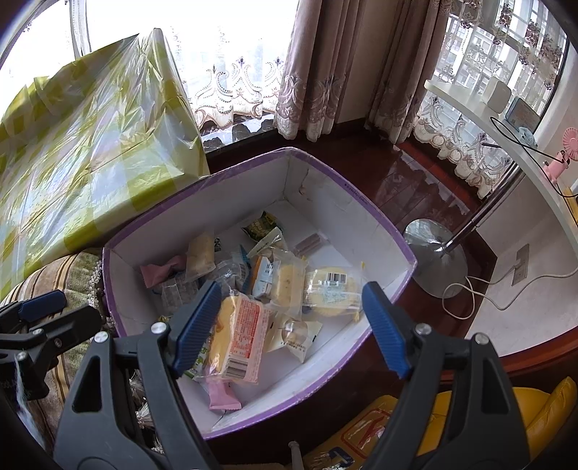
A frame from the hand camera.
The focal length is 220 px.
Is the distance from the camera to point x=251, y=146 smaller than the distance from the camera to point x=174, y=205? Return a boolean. false
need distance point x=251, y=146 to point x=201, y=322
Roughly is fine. 1206 mm
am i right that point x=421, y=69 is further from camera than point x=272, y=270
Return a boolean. true
